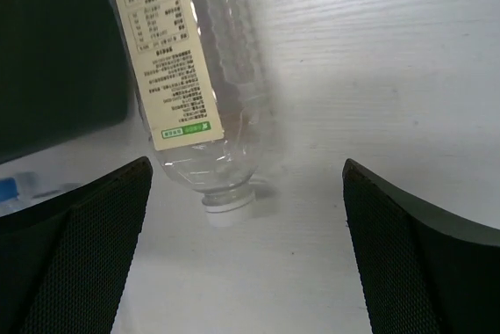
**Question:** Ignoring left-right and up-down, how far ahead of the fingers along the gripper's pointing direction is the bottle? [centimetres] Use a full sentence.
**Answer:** In the gripper's forward direction, the gap from the tips to the bottle measures 7.7 cm.

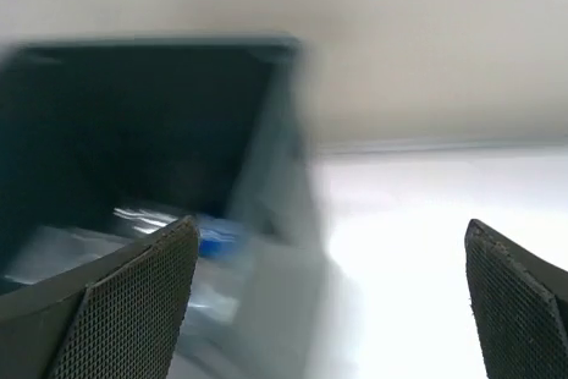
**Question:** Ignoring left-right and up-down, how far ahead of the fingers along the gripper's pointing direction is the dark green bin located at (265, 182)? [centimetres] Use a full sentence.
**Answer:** In the gripper's forward direction, the gap from the tips to the dark green bin located at (265, 182) measures 11.9 cm.

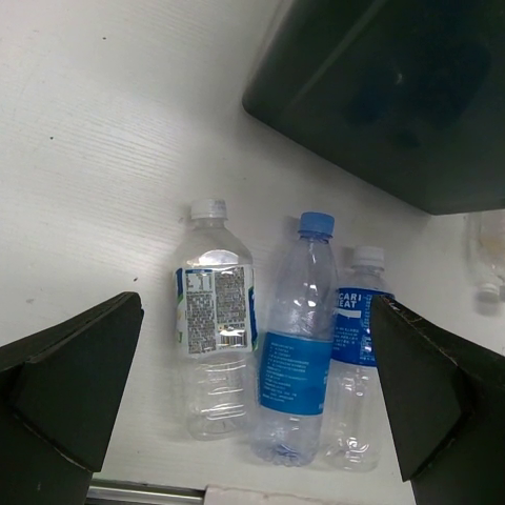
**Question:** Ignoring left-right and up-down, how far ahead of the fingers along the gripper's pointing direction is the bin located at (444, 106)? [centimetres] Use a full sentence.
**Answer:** In the gripper's forward direction, the gap from the tips to the bin located at (444, 106) measures 16.5 cm.

